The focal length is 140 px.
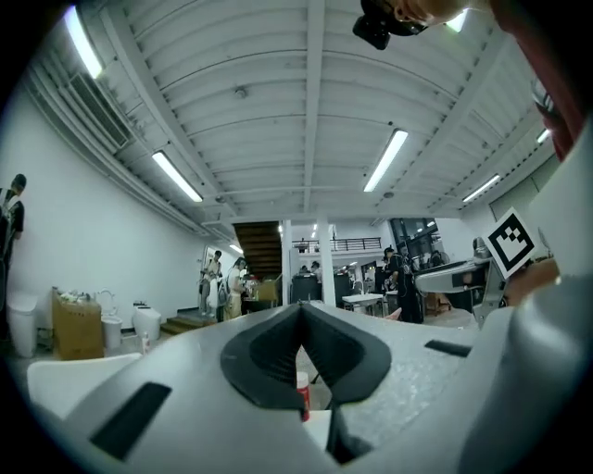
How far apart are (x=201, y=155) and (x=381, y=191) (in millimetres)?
3487

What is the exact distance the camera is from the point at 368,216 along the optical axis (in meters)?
3.372

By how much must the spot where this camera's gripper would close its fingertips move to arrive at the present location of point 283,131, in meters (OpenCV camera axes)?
(-0.202, -1.375, 1.463)

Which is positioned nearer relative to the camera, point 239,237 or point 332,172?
point 332,172

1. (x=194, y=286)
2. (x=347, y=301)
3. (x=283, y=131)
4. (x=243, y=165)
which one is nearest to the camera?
(x=283, y=131)

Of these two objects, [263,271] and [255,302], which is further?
[263,271]

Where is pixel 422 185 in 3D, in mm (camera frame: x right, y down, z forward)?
(2749, -1078, 2438)

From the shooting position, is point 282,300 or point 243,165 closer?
point 243,165

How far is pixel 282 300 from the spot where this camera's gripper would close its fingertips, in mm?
3224

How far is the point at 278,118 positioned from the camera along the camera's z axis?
139.5 cm

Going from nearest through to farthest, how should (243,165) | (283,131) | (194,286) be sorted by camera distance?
(283,131)
(243,165)
(194,286)

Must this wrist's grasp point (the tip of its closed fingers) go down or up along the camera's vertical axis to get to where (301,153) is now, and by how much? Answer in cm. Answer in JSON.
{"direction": "up", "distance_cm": 125.5}

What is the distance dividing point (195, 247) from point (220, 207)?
1.721 meters

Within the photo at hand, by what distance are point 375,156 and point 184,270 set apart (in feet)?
16.605

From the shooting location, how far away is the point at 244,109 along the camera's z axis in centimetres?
123.7

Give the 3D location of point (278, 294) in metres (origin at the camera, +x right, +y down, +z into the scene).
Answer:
(-0.458, 1.369, 2.955)

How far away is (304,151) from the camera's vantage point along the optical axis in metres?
1.883

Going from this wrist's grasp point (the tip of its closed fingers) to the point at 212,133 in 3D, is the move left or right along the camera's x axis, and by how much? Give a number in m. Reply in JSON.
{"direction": "left", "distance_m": 1.159}

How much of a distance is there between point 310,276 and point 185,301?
3491 millimetres

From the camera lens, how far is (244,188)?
103.00 inches

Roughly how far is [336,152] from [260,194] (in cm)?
172.0

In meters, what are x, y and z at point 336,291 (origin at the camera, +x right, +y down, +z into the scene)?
(0.825, 1.257, 2.869)

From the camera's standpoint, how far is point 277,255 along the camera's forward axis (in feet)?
14.460

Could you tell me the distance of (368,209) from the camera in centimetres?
334.3

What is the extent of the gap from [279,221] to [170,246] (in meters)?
2.883

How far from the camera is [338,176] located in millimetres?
2395

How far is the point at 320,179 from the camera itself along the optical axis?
246.0cm
